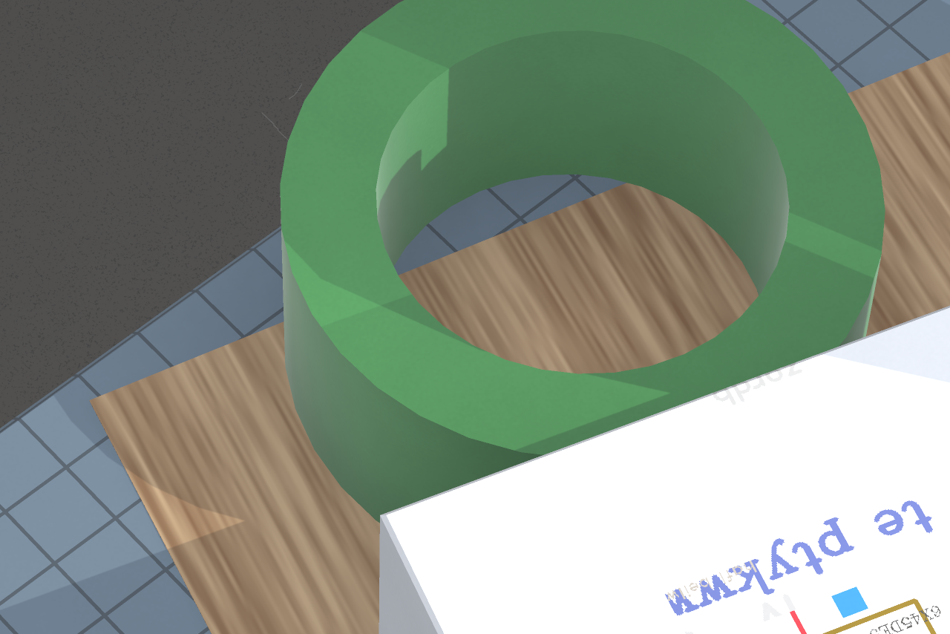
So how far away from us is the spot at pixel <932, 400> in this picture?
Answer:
72.8 cm, roughly.
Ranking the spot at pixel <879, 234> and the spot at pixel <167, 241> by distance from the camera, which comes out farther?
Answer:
Farther: the spot at pixel <167, 241>
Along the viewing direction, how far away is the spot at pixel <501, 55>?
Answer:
About 80.0 cm.
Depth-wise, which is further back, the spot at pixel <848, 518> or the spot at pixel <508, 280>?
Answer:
The spot at pixel <508, 280> is further.
